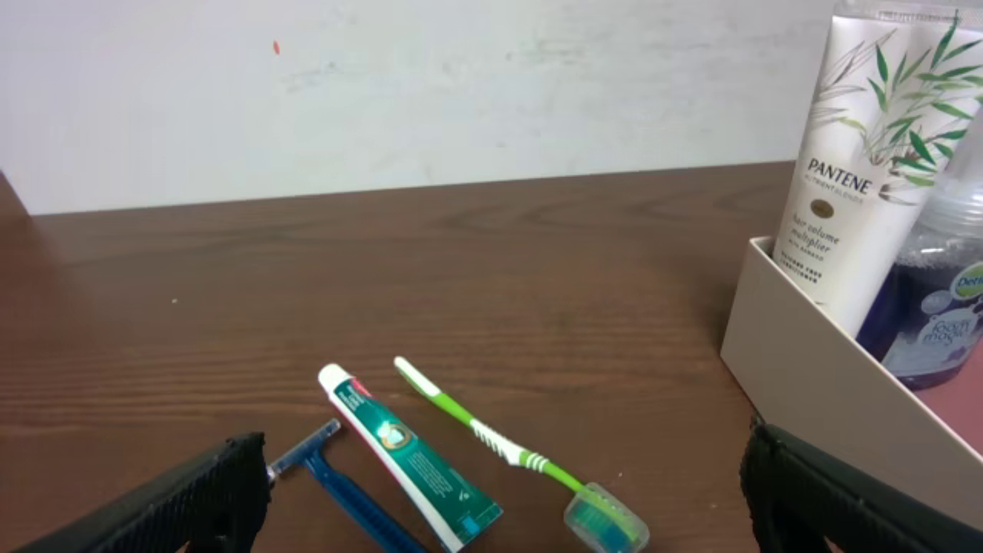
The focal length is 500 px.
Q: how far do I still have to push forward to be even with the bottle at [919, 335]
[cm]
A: The bottle at [919, 335]: 15.9 cm.
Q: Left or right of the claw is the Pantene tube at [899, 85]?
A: Right, no doubt.
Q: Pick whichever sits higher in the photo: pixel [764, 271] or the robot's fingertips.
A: Pixel [764, 271] is higher in the photo.
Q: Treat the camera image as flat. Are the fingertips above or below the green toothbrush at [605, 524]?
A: The fingertips appear above the green toothbrush at [605, 524] in the camera image.
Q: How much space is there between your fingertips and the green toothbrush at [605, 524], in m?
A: The green toothbrush at [605, 524] is 0.171 m away.
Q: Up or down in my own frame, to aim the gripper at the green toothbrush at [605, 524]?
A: To aim directly at the green toothbrush at [605, 524], the end effector must shift, in its own frame, down.
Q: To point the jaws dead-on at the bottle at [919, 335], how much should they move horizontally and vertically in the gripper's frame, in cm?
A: The in-plane displacement from the gripper axis to the bottle at [919, 335] amounts to 23.4 cm to the right and 7.6 cm down.
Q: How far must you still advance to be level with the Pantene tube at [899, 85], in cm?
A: About 14.0 cm, forward only.
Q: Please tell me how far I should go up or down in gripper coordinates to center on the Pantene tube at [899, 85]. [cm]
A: In the gripper frame, the vertical correction needed to align with the Pantene tube at [899, 85] is 5.5 cm up.
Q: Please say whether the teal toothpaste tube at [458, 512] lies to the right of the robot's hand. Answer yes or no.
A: No
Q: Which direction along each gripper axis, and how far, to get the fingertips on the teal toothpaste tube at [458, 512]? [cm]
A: Move 1.7 cm to the left, 14.3 cm down and 10.1 cm forward.
